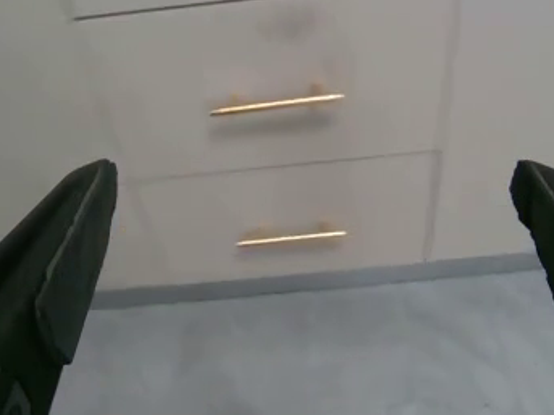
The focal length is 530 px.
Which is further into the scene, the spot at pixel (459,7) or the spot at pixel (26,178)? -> the spot at pixel (26,178)
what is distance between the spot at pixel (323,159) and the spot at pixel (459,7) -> 23.6 centimetres
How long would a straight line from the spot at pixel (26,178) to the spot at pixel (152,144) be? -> 17.7 centimetres
